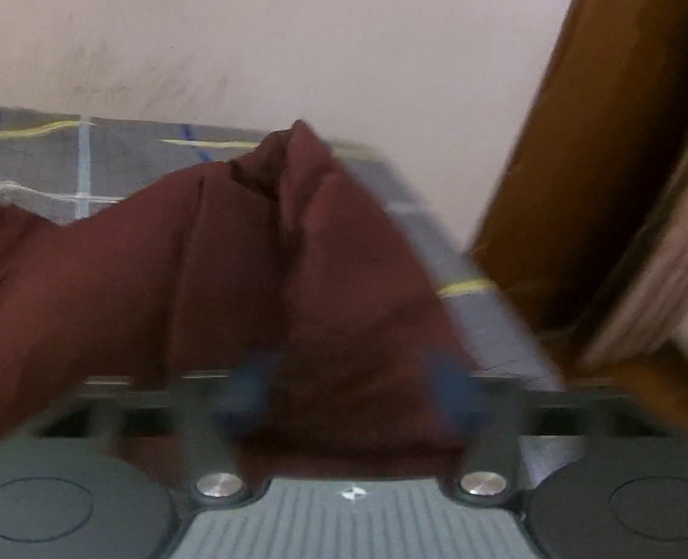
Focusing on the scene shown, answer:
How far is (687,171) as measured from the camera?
31.33 inches

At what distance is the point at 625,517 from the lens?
4.5 centimetres

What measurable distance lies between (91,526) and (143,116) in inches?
19.04

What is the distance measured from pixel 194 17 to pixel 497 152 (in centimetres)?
49.1

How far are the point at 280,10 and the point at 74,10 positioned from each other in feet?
0.736

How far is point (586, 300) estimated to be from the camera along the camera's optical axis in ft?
3.621

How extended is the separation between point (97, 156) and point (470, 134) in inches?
20.31

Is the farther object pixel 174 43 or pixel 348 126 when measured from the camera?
pixel 348 126

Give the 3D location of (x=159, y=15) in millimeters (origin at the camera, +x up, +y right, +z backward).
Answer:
(269, -192, -377)

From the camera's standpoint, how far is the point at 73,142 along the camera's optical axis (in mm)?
304

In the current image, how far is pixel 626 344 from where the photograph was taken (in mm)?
1081

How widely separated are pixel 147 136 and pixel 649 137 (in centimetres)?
99.6

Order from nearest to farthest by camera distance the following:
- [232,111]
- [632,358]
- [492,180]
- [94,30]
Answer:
[94,30] < [232,111] < [492,180] < [632,358]

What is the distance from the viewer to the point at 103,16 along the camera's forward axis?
1.155 feet

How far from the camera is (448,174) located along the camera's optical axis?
65.7 cm

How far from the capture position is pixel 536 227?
2.755 feet

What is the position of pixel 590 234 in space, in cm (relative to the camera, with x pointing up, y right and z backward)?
(10.0, 58.0, -94.1)

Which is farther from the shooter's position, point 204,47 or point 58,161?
point 204,47

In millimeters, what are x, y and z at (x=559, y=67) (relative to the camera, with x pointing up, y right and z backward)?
(339, 349, -606)

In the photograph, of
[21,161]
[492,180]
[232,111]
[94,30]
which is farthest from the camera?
[492,180]

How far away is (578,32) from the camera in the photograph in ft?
1.873

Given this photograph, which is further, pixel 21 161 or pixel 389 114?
pixel 389 114

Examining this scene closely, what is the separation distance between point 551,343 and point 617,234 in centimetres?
35.0
